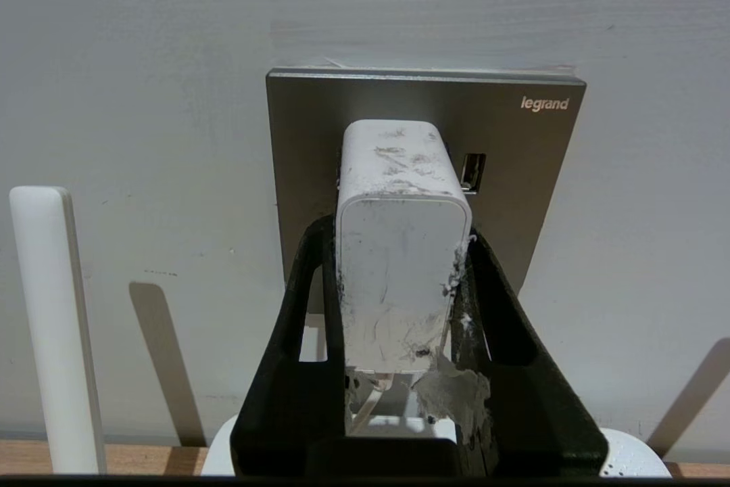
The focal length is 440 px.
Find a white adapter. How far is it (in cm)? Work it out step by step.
Location: (401, 270)
Endpoints: (335, 250), (467, 250)
Size in pixels = 467 - 335 = 132 px
Actual size: about 3.0 cm
Distance from the camera = focal length * actual size / size in pixels = 440 * 3.0 / 132 = 10.0 cm
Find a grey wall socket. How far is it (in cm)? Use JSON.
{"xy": [528, 169], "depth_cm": 13.4}
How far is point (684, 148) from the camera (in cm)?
14.1
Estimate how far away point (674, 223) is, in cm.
15.7
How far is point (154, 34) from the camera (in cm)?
12.7
